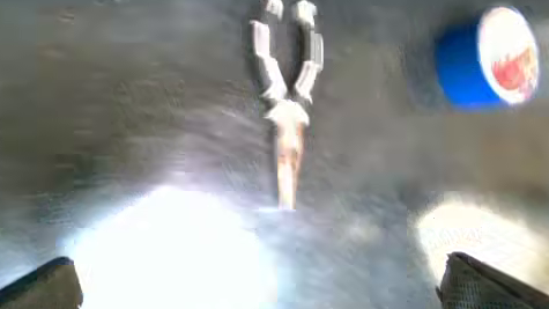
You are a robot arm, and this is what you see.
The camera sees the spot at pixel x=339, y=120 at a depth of 33.7 centimetres.
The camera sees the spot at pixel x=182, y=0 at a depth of 27.4 centimetres.
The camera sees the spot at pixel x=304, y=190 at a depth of 31.6 centimetres.
